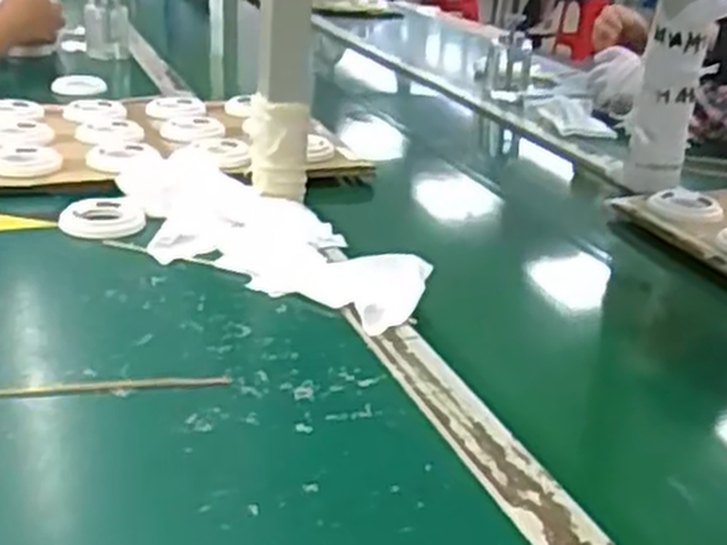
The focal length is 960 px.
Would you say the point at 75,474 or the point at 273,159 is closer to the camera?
the point at 75,474

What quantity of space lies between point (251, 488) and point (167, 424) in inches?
3.33

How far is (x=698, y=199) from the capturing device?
3.395 feet

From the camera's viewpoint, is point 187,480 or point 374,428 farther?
point 374,428

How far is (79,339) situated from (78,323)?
1.29 inches

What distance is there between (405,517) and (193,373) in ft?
0.67

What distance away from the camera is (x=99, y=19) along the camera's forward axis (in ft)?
5.62

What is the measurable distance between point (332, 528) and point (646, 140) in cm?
80.5

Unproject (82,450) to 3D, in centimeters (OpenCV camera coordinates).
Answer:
(-15.8, 10.0, 54.3)

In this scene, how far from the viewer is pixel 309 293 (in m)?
0.77

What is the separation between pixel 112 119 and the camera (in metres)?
1.18

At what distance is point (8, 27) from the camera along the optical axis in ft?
4.87

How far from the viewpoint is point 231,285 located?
77.9 cm

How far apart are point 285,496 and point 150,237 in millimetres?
413

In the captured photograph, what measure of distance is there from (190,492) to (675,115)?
83.5 centimetres

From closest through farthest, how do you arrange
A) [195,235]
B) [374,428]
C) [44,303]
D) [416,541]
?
[416,541] < [374,428] < [44,303] < [195,235]

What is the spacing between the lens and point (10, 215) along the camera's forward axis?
0.89 metres

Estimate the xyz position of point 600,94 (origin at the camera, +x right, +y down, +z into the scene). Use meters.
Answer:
(0.388, -0.292, 1.572)

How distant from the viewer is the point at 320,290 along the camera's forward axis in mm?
774

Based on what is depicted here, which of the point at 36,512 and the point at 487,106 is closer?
the point at 36,512

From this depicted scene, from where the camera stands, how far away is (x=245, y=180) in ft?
3.18

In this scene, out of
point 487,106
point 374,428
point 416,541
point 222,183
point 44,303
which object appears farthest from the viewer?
point 487,106

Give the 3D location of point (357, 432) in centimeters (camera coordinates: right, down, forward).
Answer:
(-0.4, 9.6, 58.0)
